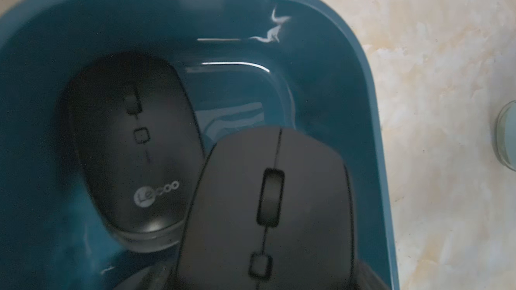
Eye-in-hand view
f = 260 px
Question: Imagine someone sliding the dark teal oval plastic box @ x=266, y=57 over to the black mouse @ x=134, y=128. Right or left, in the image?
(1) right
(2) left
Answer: (2) left

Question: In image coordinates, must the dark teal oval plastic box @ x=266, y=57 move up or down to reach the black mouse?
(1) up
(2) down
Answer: (2) down

